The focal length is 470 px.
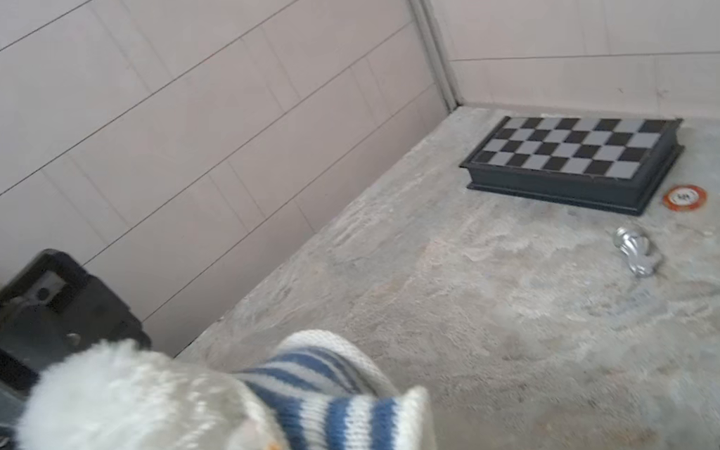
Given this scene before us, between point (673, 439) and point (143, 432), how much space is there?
37.2 centimetres

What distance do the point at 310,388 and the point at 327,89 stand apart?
0.727m

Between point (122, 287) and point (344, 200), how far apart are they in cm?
39.7

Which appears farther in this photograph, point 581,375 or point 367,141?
point 367,141

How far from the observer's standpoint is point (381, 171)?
0.937m

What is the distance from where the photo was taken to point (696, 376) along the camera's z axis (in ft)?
1.205

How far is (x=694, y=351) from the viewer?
0.381m

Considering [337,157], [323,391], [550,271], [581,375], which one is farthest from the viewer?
[337,157]

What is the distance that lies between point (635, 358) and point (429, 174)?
0.438 metres

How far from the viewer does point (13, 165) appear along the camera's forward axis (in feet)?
2.112

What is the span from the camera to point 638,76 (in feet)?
2.106

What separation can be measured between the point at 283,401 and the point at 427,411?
0.049 meters

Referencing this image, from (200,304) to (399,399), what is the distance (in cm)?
72.0

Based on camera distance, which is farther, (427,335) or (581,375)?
(427,335)

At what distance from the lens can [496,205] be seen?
0.637m

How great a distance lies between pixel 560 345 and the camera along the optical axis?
0.442 m

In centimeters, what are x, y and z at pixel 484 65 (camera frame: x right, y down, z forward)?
(22.9, -27.2, 86.4)

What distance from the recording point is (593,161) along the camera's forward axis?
0.552 m

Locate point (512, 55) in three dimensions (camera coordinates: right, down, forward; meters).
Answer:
(0.260, -0.267, 0.797)

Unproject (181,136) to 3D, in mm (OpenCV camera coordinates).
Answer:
(-274, -127, 740)

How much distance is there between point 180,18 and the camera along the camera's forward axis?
2.314ft

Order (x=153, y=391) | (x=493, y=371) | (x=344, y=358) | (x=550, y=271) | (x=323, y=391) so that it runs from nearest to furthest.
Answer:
(x=153, y=391)
(x=323, y=391)
(x=344, y=358)
(x=493, y=371)
(x=550, y=271)

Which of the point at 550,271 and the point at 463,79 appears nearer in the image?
the point at 550,271
